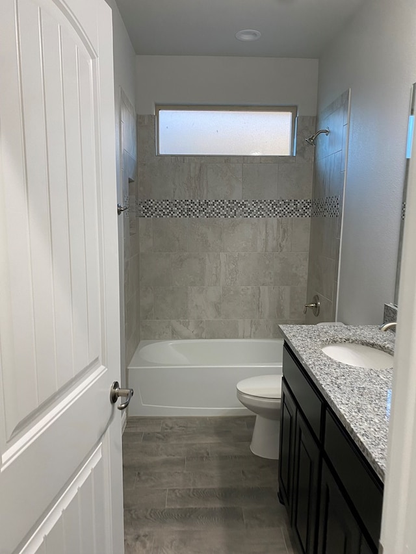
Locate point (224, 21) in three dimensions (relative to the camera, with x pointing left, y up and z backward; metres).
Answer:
(-0.11, 1.72, -2.77)

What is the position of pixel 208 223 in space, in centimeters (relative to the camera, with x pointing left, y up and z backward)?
(0, 48, -365)

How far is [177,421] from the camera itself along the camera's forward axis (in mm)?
3076

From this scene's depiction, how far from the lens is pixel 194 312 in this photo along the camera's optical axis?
376 centimetres

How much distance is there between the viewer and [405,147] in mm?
1960

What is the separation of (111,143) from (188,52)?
257cm

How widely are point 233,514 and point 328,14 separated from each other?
9.91 ft

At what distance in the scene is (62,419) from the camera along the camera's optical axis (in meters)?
0.91

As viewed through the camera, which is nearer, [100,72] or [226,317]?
[100,72]

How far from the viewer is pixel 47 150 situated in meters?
0.83

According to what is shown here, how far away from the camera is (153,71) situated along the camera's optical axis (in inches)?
135

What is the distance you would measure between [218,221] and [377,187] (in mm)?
1630

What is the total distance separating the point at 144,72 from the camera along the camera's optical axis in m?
3.43

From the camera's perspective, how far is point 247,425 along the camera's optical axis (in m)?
3.00

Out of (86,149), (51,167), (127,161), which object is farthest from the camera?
(127,161)

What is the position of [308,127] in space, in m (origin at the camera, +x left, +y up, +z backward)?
(-0.86, 1.28, -3.53)

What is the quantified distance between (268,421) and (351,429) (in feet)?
5.13

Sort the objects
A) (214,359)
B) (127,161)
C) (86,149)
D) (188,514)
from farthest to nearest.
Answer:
(214,359) > (127,161) > (188,514) > (86,149)

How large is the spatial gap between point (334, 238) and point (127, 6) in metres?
2.04

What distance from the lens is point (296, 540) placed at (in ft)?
5.73

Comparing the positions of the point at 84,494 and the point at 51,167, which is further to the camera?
the point at 84,494

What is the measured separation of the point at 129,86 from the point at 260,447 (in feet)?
8.90

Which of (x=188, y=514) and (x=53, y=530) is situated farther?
(x=188, y=514)
